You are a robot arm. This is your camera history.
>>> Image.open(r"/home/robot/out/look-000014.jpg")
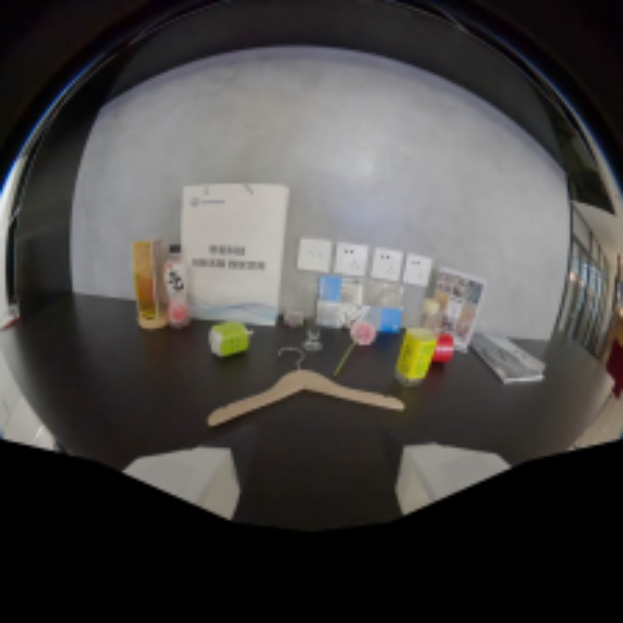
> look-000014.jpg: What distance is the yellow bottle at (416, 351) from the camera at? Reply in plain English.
The yellow bottle at (416, 351) is at a depth of 0.405 metres.
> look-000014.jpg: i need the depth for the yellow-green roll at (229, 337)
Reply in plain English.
The yellow-green roll at (229, 337) has a depth from the camera of 0.452 metres.
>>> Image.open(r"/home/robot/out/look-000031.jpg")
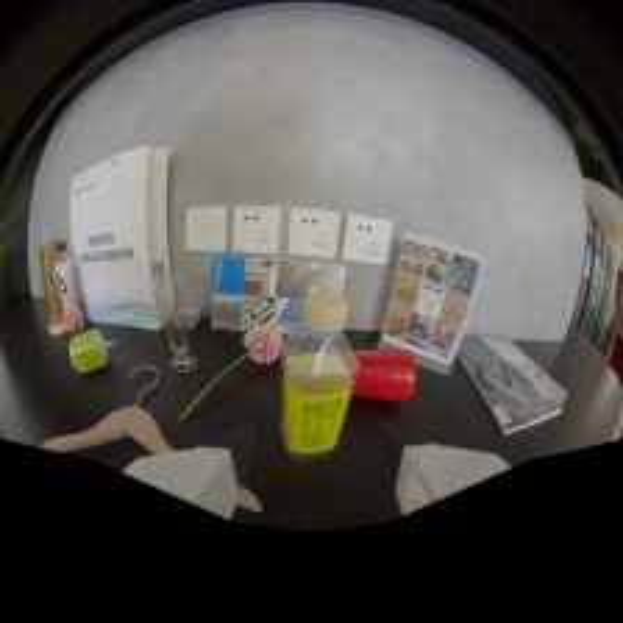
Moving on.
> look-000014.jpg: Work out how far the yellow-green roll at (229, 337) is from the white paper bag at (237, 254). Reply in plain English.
The direct distance between the yellow-green roll at (229, 337) and the white paper bag at (237, 254) works out to 0.212 metres.
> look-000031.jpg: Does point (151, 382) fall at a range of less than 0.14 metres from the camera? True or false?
False.
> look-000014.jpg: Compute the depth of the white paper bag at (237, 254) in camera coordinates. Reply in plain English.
Relative to the camera, the white paper bag at (237, 254) sits at a depth of 0.548 metres.
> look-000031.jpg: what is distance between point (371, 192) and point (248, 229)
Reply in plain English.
distance from point (371, 192) to point (248, 229) is roughly 0.228 metres
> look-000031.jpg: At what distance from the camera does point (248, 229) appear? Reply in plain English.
The z-distance from the camera to point (248, 229) is 0.406 metres.
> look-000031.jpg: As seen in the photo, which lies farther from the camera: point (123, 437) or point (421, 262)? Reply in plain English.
Between point (123, 437) and point (421, 262), the greater distance from the camera belongs to point (421, 262).
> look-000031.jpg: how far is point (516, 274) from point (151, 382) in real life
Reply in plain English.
Point (516, 274) lies at a distance from point (151, 382) of about 0.788 metres.
